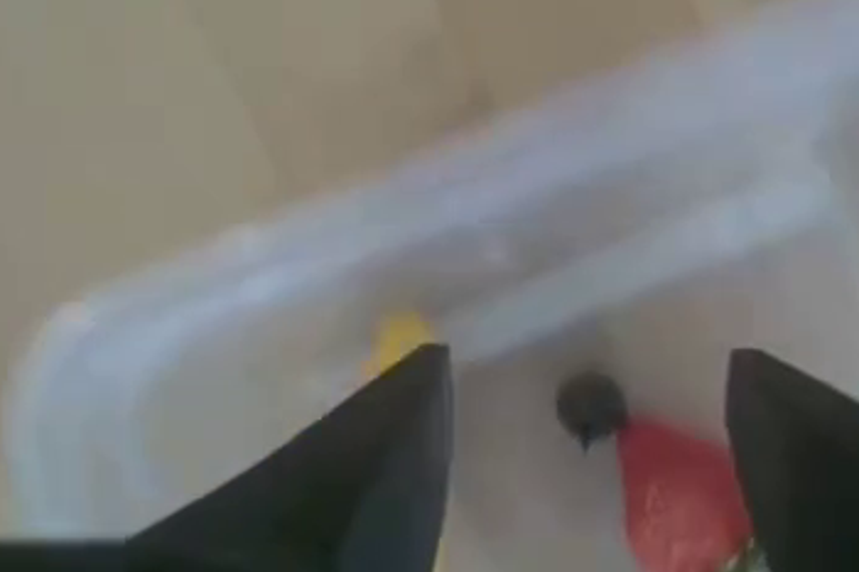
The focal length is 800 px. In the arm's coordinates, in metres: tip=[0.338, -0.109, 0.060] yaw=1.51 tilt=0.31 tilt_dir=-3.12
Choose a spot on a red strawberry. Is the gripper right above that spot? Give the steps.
Red strawberry: at (678, 506)
Going straight down, the gripper lands at: (571, 336)
Gap right in the image ≈ 0.023 m
Gap up in the image ≈ -0.036 m
Image right, in the arm's axes = (cos(yaw), sin(yaw)) = (cos(1.51), sin(1.51)) = (0.061, 0.998)
Image up, in the arm's axes = (-sin(yaw), cos(yaw)) = (-0.998, 0.061)
Move = gap right × image right + gap up × image up = 0.023 × (0.061, 0.998) + (-0.036) × (-0.998, 0.061) = (0.037, 0.021) m
Goal = tip + move = (0.338, -0.109) + (0.037, 0.021) = (0.375, -0.088) m
Distance to move = √(0.037² + 0.021²) = 0.043 m
Lined up (within 0.02 m)? 0.043 ≥ 0.02, so no
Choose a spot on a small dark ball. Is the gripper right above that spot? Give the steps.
Small dark ball: at (590, 408)
Going straight down, the gripper lands at: (571, 336)
Gap right in the image ≈ 0.005 m
Gap up in the image ≈ -0.017 m
Image right, in the arm's axes = (cos(yaw), sin(yaw)) = (cos(1.51), sin(1.51)) = (0.061, 0.998)
Image up, in the arm's axes = (-sin(yaw), cos(yaw)) = (-0.998, 0.061)
Move = gap right × image right + gap up × image up = 0.005 × (0.061, 0.998) + (-0.017) × (-0.998, 0.061) = (0.017, 0.004) m
Goal = tip + move = (0.338, -0.109) + (0.017, 0.004) = (0.355, -0.105) m
Distance to move = √(0.017² + 0.004²) = 0.017 m
Lined up (within 0.02 m)? 0.017 < 0.02, so yes
